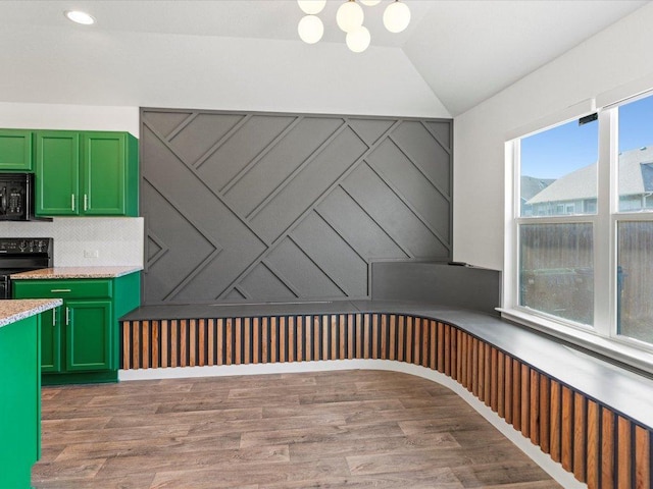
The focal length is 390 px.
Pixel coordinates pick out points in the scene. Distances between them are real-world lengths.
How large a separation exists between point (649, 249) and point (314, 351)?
8.30ft

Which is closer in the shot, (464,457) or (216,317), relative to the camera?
(464,457)

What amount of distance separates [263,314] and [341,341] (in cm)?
75

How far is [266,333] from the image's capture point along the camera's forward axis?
3488 millimetres

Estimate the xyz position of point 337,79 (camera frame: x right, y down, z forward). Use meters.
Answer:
(0.10, -1.55, 3.70)

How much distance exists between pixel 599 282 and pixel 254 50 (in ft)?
10.2

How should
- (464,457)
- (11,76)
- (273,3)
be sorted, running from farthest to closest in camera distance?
(11,76) → (273,3) → (464,457)

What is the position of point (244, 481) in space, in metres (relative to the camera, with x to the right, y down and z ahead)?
(-0.42, 1.21, 2.01)

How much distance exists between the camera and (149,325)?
3.38 m

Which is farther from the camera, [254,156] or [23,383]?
[254,156]

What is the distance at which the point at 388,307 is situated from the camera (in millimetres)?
3842

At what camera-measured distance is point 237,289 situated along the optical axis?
402cm

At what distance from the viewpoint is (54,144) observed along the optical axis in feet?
11.3

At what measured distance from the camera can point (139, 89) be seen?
3.64 meters

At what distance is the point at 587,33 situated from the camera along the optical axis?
239 cm

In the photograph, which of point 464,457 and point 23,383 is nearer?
point 23,383

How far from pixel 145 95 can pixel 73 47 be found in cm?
65

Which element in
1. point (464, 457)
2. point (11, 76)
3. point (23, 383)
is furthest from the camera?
point (11, 76)

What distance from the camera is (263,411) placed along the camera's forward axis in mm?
2797

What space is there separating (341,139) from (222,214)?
1.46 metres

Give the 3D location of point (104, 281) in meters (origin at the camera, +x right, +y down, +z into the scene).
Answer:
(-1.82, 0.31, 3.24)

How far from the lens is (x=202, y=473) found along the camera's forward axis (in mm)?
2080

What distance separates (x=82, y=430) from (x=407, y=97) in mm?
3857
